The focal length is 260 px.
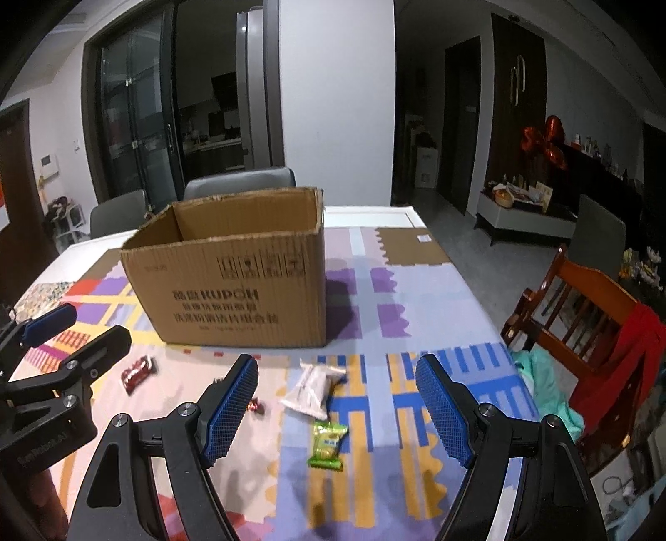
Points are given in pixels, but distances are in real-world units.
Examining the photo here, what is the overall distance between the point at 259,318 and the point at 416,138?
372.4 cm

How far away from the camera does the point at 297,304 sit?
0.253 m

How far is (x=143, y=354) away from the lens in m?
0.282

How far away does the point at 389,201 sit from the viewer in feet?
4.674

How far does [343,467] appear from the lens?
0.624 ft

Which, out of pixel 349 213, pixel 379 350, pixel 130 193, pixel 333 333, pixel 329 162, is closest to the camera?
pixel 379 350

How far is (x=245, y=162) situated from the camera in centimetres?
148.5

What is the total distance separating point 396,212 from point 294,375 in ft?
1.697

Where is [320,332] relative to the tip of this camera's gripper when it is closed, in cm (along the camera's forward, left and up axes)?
(15.3, 2.0, -1.4)

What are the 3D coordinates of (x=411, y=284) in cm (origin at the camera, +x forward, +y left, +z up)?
(39.7, -11.8, 0.3)

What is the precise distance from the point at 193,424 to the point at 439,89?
3.815m

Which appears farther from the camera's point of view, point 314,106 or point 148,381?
point 314,106

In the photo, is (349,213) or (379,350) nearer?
(379,350)

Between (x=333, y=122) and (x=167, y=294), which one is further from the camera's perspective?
(x=333, y=122)

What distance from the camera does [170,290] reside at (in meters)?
0.238

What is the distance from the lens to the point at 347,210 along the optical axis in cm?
65.6

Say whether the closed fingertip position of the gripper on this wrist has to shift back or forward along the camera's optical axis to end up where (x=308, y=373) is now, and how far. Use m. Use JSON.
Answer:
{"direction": "forward", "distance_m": 0.114}

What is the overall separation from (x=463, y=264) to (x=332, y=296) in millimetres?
1694

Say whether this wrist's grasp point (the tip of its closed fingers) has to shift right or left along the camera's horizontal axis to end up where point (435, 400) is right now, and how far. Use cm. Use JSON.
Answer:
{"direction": "right", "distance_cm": 3.9}

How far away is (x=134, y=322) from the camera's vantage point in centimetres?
33.1

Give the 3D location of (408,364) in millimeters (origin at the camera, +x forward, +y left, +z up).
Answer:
(281, -83, -90)

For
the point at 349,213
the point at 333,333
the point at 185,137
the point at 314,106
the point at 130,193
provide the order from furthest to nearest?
the point at 185,137, the point at 314,106, the point at 130,193, the point at 349,213, the point at 333,333

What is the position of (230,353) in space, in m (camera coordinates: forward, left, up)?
(0.295, 0.133, -0.084)

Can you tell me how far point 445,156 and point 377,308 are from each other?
330.3 cm

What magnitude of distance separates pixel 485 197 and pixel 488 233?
396 mm

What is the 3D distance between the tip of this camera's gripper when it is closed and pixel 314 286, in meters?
0.121

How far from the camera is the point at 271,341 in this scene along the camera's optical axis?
292 mm
